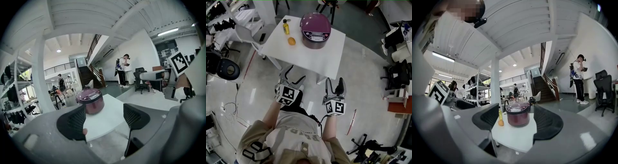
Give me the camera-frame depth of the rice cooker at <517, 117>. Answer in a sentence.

The image puts the rice cooker at <517, 117> at a depth of 0.35 meters.

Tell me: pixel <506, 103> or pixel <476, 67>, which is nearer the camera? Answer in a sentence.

Out of pixel <506, 103> and pixel <476, 67>, closest to the camera is pixel <506, 103>.

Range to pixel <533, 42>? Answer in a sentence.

Pixel <533, 42> lies at roughly 1.33 meters from the camera.

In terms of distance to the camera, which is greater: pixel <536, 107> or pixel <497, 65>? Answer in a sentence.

Between pixel <497, 65> and pixel <536, 107>, the one that lies farther from the camera is pixel <497, 65>.

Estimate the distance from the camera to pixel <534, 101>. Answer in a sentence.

The distance from the camera to pixel <534, 101> is 1.21 meters.

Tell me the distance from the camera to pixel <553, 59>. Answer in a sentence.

Pixel <553, 59> has a depth from the camera of 2.52 meters.

